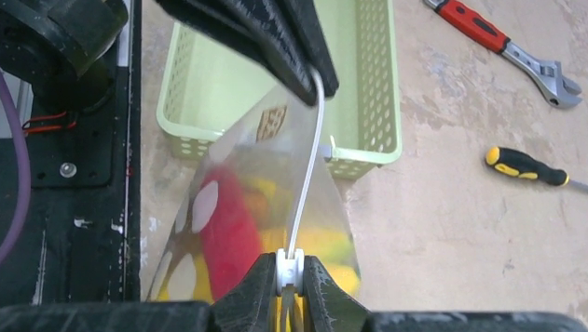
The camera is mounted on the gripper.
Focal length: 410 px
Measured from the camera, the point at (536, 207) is 18.4 inches away.
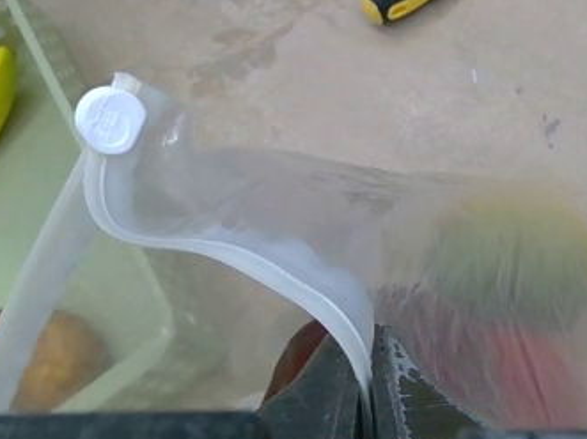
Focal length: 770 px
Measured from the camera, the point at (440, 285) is 15.0 inches away.
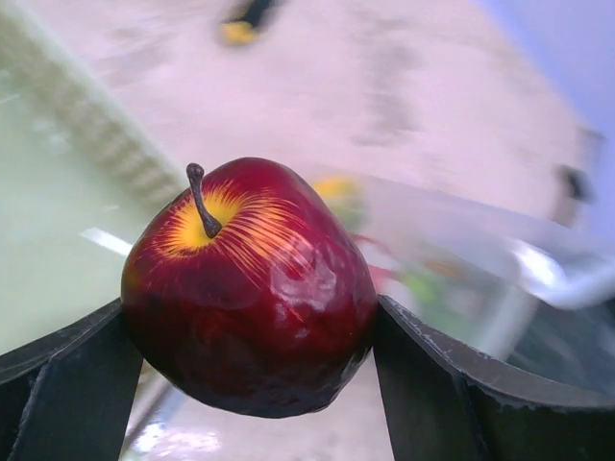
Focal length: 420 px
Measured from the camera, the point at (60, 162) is 11.4 inches away.
